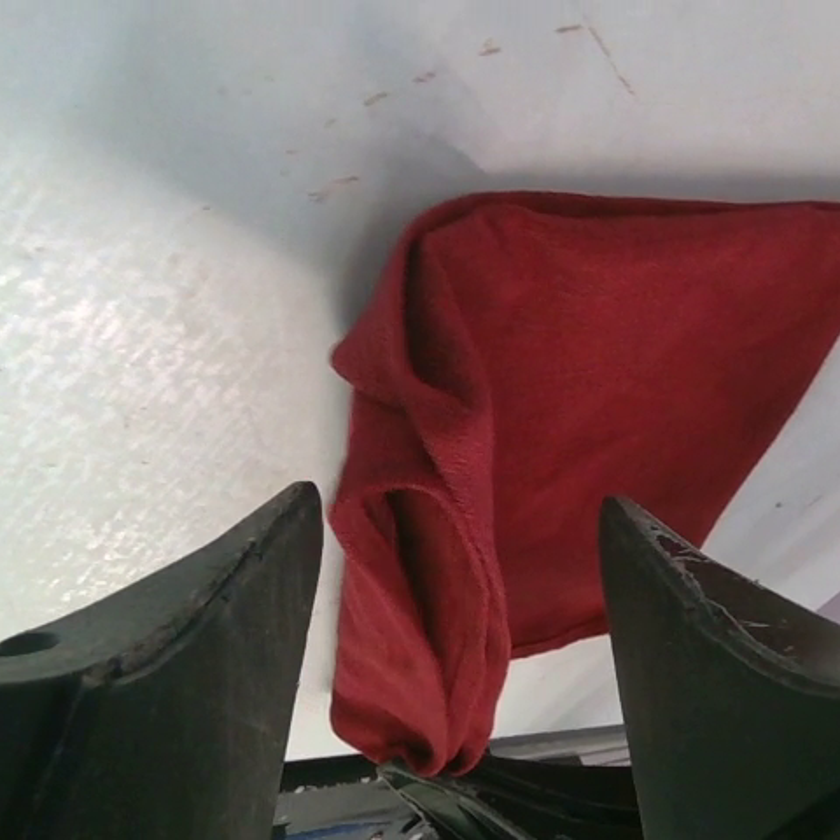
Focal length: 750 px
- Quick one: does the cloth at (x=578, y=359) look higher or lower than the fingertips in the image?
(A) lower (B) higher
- (B) higher
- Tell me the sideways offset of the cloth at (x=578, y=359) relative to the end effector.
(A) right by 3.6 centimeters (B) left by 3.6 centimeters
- (A) right by 3.6 centimeters
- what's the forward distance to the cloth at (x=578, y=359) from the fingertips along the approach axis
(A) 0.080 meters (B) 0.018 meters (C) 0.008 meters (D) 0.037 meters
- (A) 0.080 meters
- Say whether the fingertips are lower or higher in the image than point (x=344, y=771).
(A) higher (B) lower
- (A) higher
